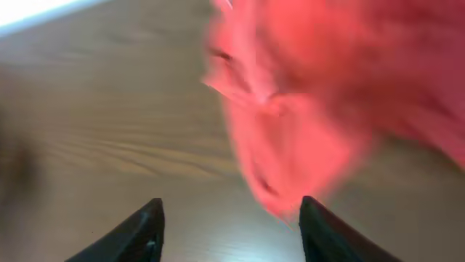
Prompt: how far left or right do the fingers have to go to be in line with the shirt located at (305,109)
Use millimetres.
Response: right: 83

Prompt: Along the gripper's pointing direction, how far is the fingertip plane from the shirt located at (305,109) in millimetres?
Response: 177

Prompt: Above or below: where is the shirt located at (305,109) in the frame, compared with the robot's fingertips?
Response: above

